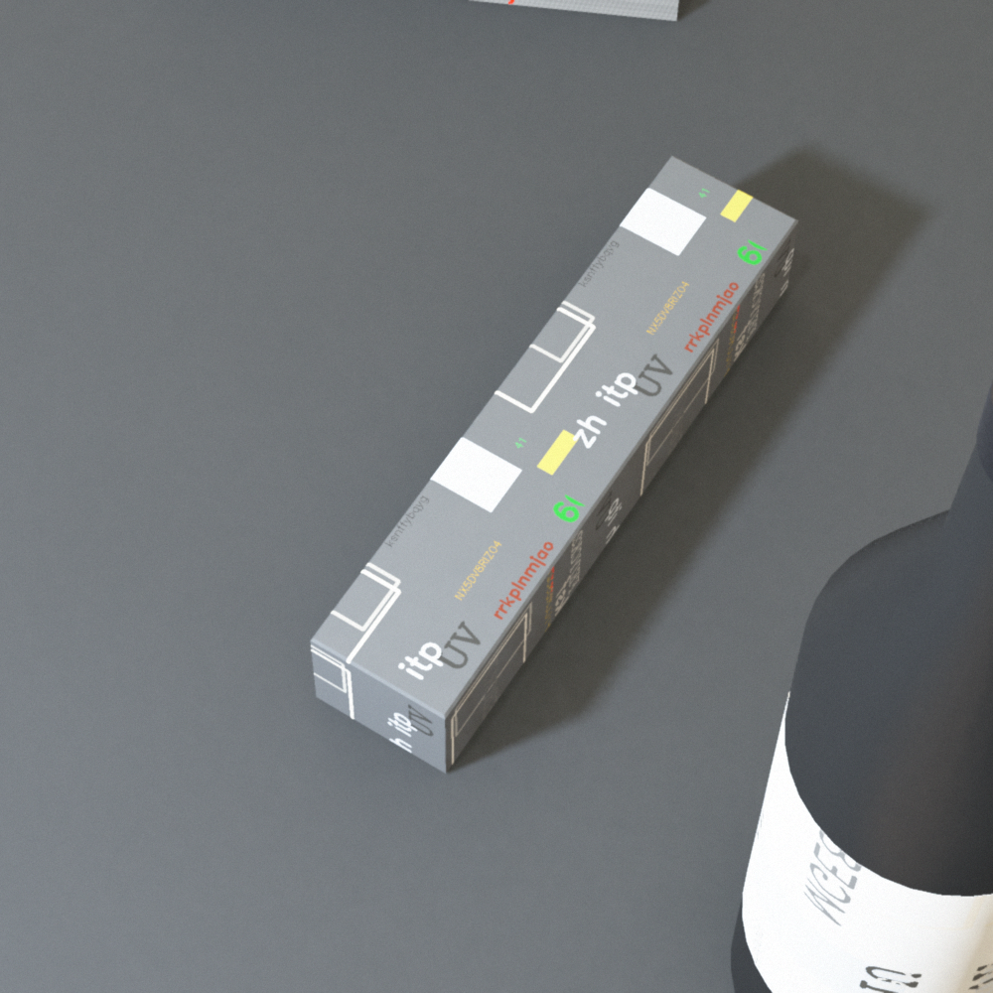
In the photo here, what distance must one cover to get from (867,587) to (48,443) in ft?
1.106

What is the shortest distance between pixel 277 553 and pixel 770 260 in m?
0.170

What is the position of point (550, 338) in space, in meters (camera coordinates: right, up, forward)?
(0.016, 0.046, 0.836)

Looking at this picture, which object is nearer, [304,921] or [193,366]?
[304,921]

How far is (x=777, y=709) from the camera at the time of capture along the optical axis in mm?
821

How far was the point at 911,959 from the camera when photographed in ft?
2.201

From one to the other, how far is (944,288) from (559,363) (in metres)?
0.138

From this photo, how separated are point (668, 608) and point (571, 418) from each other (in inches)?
2.50

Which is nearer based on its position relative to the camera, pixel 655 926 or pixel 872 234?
pixel 655 926

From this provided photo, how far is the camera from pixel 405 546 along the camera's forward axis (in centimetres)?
80.2

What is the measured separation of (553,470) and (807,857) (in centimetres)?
18.9

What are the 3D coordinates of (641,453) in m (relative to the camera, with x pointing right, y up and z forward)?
(0.042, 0.013, 0.828)

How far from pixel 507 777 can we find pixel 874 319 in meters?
0.192

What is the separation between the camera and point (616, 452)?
0.818 metres

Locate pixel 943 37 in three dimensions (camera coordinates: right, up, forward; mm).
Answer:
(147, 151, 940)

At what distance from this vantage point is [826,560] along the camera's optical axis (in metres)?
0.845

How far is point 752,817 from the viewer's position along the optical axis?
805 millimetres

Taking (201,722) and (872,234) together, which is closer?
(201,722)

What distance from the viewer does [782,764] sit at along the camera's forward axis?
656 mm

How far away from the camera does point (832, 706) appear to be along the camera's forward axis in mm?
609

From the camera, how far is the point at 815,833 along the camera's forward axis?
64.6cm
